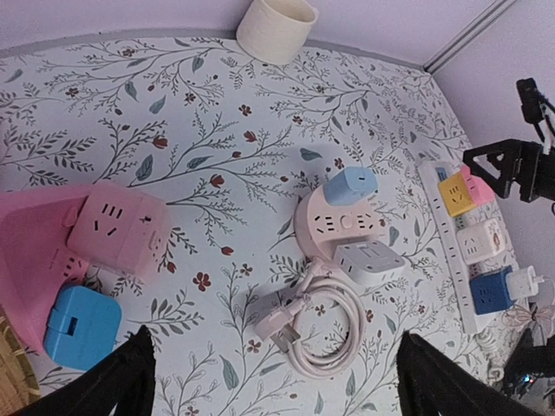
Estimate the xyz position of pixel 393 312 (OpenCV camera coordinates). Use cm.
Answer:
(15.1, 13.8, 34.0)

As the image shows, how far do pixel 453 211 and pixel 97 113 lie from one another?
51.3 centimetres

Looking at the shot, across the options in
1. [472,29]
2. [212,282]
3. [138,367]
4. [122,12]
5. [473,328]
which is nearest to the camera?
[138,367]

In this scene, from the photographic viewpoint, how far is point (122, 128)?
27.9 centimetres

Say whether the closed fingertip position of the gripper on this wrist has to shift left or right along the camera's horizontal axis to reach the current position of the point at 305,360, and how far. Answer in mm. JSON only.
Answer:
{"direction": "right", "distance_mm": 29}

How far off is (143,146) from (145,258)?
143 mm

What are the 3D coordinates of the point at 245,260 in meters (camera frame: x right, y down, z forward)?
(-0.029, 0.055, 0.288)

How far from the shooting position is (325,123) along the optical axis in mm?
408

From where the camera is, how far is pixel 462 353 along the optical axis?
373 mm

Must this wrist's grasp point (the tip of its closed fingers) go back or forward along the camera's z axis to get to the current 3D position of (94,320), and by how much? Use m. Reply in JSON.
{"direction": "forward", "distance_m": 0.092}

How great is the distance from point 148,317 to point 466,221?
0.533 meters

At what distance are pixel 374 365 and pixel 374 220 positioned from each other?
175mm

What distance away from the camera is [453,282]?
1.360ft

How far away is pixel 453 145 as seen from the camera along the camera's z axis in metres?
0.577

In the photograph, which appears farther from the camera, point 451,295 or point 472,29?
point 472,29

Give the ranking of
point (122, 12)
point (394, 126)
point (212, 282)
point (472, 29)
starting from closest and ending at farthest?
point (212, 282), point (122, 12), point (394, 126), point (472, 29)

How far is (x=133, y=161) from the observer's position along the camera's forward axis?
27.3cm

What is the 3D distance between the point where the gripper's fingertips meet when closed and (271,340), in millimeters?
190

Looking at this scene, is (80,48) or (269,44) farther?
(269,44)

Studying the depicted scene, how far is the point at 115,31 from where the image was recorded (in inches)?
13.10

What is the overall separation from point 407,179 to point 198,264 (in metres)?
0.351

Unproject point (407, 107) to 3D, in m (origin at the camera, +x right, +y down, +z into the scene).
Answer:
(0.268, -0.197, 0.538)

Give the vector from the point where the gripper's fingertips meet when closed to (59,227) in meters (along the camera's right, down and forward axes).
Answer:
(-0.148, -0.036, 0.072)

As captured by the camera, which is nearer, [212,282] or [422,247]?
[212,282]

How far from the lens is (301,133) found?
14.99 inches

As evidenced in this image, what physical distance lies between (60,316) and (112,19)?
37.6 cm

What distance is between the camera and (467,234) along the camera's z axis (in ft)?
1.279
